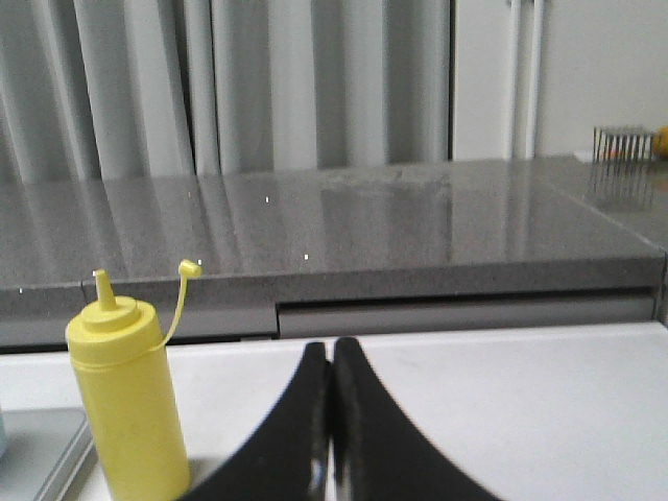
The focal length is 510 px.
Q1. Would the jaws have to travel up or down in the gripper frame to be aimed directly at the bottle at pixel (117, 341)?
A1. The gripper should go down.

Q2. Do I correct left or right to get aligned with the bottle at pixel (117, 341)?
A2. Easy: left.

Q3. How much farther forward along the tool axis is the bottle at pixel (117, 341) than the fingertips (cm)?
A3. Roughly 20.3 cm.

